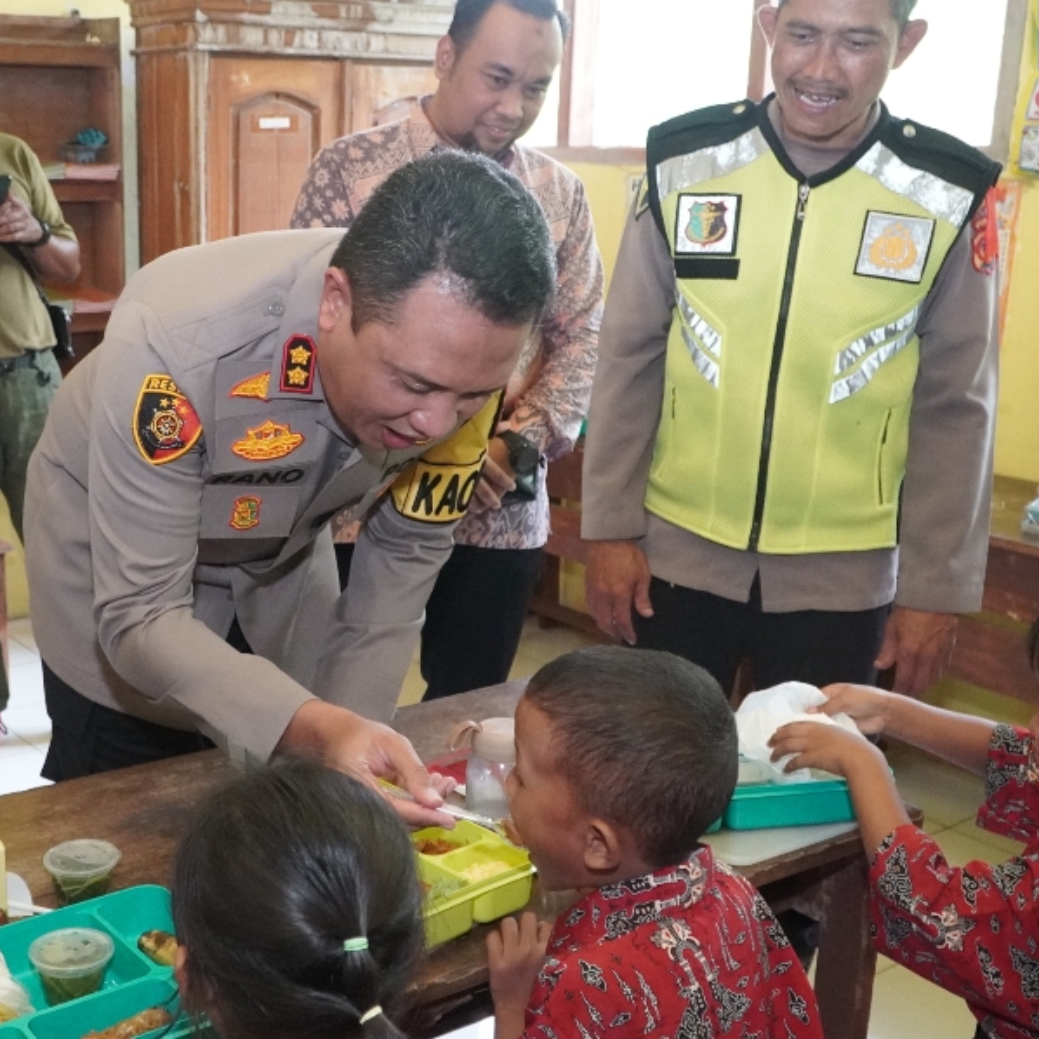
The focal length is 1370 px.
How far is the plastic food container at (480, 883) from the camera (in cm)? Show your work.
Edges: (459, 820), (459, 936)
True span ≈ 12.2 cm
Span in pixels = 936 - 820 = 116 px
Depth = focal length * true span / span in pixels = 1370 * 12.2 / 116 = 144.1 cm
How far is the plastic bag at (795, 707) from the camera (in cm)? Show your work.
Edges: (736, 732), (860, 732)
True span ≈ 16.5 cm
Span in pixels = 860 - 736 = 124 px
Depth = focal length * true span / span in pixels = 1370 * 16.5 / 124 = 182.3 cm
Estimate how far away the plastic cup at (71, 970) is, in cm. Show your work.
Edges: (27, 951), (114, 951)
True span ≈ 8.1 cm
Span in pixels = 114 - 27 = 87 px
Depth = focal length * true span / span in pixels = 1370 * 8.1 / 87 = 127.6 cm
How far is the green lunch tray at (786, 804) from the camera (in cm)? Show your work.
Edges: (724, 812), (853, 803)
True span ≈ 15.9 cm
Span in pixels = sqrt((853 - 724)^2 + (812 - 803)^2) = 129 px
Depth = focal length * true span / span in pixels = 1370 * 15.9 / 129 = 168.9 cm
